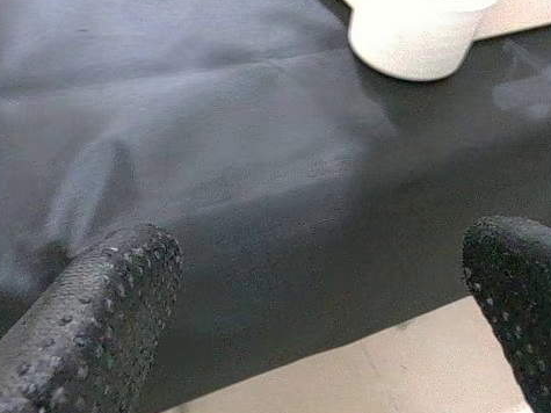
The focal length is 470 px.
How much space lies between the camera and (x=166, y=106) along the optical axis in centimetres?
22.0

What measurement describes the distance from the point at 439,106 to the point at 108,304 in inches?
7.82

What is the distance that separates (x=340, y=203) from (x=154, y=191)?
77mm

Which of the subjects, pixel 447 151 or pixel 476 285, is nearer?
pixel 476 285

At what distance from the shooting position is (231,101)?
8.78 inches

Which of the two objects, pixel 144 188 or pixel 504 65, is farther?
pixel 504 65

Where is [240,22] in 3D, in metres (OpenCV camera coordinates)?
(-0.020, -0.104, 0.261)

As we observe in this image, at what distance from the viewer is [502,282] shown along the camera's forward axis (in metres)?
0.086

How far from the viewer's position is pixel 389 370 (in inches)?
32.39

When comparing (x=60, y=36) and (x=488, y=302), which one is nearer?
(x=488, y=302)

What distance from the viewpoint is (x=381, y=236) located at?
214 millimetres

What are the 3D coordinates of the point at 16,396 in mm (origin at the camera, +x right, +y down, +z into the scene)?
(-30, 22, 56)

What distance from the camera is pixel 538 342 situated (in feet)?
0.246

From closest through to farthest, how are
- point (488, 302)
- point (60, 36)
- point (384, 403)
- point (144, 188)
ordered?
point (488, 302) < point (144, 188) < point (60, 36) < point (384, 403)

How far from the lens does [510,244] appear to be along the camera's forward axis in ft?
0.275

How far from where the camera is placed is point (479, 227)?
95 millimetres

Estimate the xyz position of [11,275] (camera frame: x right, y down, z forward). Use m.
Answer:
(-0.093, 0.024, 0.167)

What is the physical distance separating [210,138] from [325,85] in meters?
0.066

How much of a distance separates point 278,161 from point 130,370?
13.5cm

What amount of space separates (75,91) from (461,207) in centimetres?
19.3

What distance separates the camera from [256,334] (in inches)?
8.63

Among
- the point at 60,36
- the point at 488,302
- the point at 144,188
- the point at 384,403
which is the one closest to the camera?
the point at 488,302

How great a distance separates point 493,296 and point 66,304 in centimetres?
7.5
